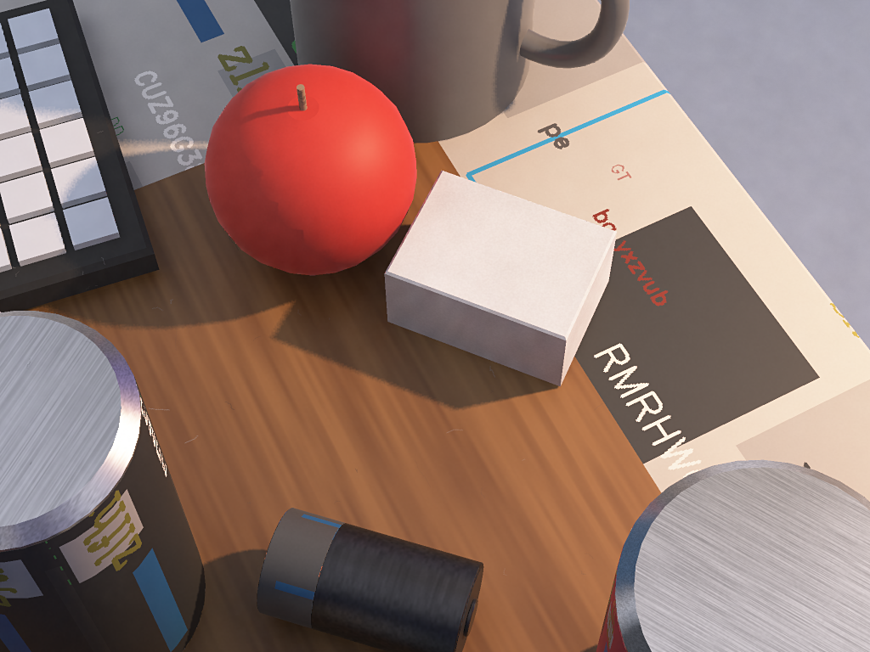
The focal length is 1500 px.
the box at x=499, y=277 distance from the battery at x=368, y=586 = 11 cm
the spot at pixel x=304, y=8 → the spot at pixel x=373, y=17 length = 3 cm
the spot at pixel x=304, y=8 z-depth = 53 cm
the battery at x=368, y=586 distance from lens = 43 cm
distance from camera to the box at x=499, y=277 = 49 cm
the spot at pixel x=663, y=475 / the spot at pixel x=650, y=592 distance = 14 cm
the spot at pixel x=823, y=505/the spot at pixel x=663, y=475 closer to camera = the spot at pixel x=823, y=505
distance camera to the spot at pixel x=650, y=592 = 35 cm
